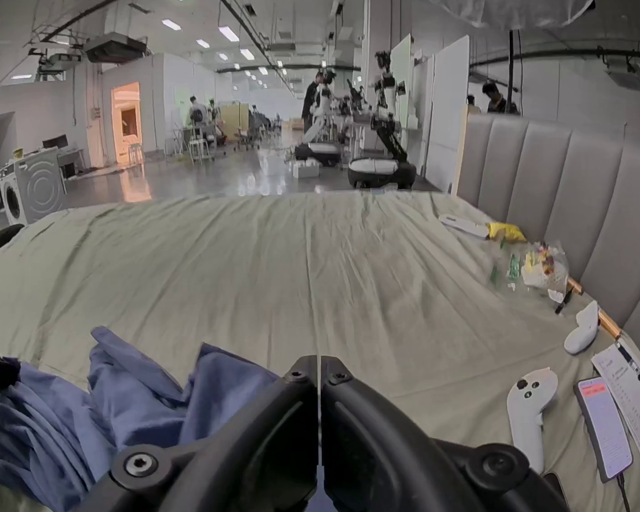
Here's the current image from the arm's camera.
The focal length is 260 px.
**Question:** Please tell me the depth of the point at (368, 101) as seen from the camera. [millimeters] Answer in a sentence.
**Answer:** The z-distance from the camera to the point at (368, 101) is 2193 mm.

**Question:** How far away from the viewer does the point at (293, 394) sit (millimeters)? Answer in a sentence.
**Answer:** The point at (293, 394) lies at roughly 80 mm from the camera.

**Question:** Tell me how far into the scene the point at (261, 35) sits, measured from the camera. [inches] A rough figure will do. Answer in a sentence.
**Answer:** Looking through the camera, the point at (261, 35) is about 213 in away.

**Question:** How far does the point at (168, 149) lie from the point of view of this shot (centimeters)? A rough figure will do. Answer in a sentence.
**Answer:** The distance between the lens and the point at (168, 149) is 562 cm.

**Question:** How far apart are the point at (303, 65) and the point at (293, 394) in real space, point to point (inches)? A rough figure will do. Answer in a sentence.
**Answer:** In the real scene, the point at (303, 65) and the point at (293, 394) are separated by 303 in, point to point.

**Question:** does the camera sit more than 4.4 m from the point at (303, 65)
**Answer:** Yes.

